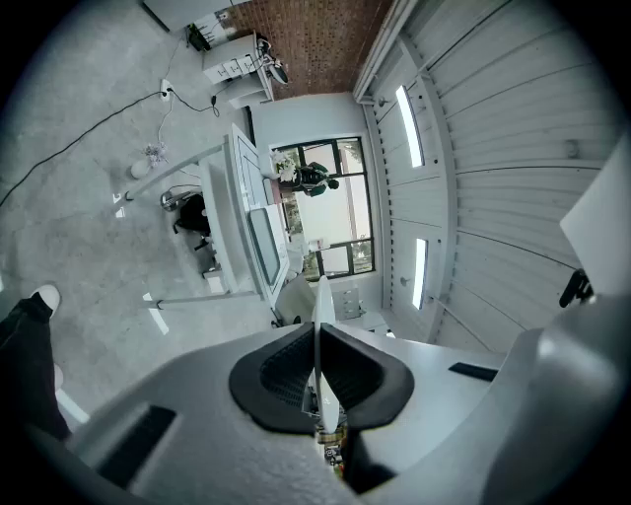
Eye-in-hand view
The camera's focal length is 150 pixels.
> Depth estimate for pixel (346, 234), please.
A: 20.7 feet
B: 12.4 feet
B
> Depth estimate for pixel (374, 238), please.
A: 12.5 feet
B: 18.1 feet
A
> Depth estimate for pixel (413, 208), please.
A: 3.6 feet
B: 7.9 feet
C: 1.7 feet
B
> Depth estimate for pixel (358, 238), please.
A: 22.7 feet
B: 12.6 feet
B
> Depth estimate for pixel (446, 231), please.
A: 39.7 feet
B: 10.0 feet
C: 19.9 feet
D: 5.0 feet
D
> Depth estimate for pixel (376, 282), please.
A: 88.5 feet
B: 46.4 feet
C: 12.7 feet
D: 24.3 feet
C
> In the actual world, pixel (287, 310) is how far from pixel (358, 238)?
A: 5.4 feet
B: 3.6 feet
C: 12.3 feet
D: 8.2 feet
D
